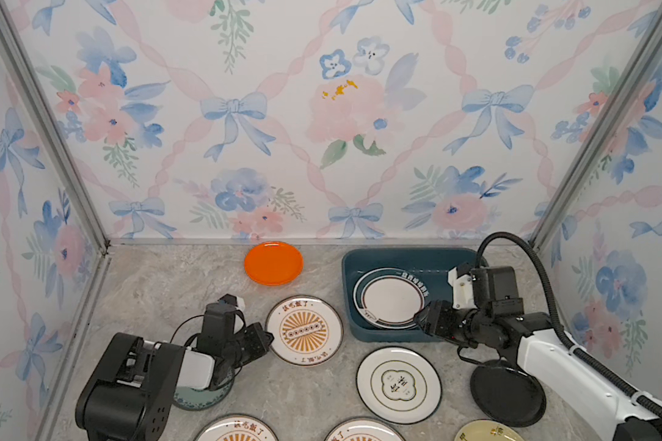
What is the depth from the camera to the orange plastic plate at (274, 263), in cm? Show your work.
Real span ≈ 15.3 cm
Opposite edges: (244, 263), (303, 263)
Apparent span = 303 − 244 = 59 px
Focal length ≈ 460 px
Distance = focal length × real span / apparent span = 460 × 15.3 / 59 = 119.3 cm
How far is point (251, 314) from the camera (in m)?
1.08
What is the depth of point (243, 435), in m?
0.89
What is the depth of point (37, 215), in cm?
98.2
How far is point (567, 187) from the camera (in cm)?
109.9
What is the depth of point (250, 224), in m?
1.23
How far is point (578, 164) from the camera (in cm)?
105.4
